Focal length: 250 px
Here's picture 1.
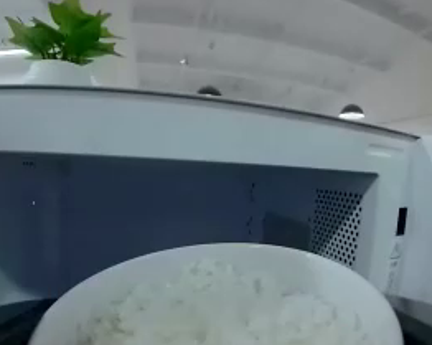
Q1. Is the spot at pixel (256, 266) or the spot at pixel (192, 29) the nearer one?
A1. It's the spot at pixel (256, 266).

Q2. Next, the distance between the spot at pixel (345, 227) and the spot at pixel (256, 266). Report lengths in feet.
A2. Just about 0.4 ft.

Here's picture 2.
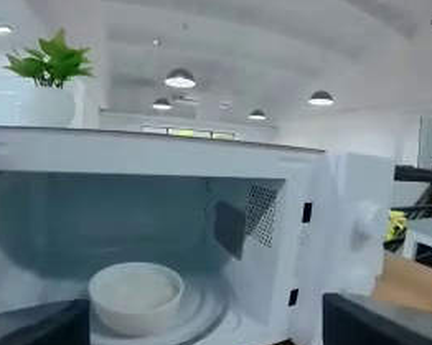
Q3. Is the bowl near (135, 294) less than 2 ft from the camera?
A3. Yes

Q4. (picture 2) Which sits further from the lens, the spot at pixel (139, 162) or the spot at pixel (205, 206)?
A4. The spot at pixel (205, 206), by depth.

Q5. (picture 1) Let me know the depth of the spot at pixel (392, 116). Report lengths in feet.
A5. I'd estimate 15.4 ft.

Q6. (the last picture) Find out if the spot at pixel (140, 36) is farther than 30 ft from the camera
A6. No

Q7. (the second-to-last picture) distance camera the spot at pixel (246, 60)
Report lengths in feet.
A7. Approximately 15.1 ft.

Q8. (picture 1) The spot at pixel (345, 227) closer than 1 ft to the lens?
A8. Yes

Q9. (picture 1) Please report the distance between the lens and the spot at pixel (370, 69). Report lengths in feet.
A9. Estimated at 15.0 ft.

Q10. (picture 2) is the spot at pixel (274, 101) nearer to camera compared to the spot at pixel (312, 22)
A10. No

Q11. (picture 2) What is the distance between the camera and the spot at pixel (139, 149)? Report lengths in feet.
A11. The camera is 0.6 ft from the spot at pixel (139, 149).

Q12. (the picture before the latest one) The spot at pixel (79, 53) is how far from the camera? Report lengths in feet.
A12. Depth: 0.6 ft.

